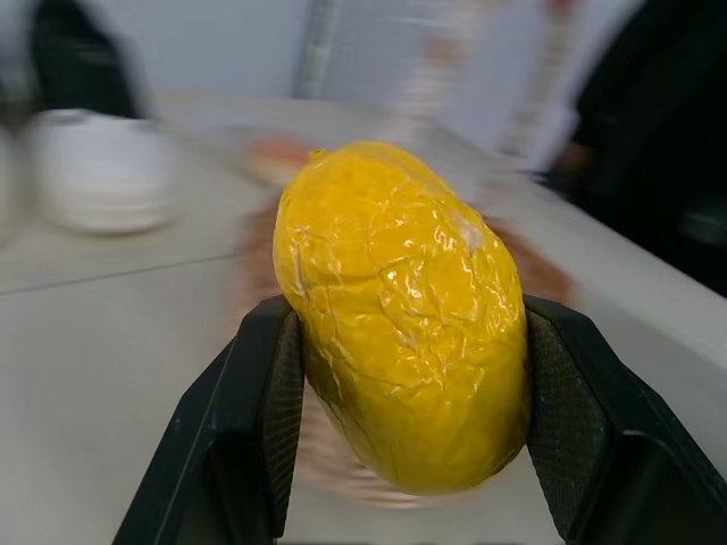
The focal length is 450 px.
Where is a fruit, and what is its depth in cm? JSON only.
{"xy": [397, 317], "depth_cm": 7.6}
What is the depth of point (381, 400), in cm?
7.6
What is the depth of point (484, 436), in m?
0.077
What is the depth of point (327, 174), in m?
0.087
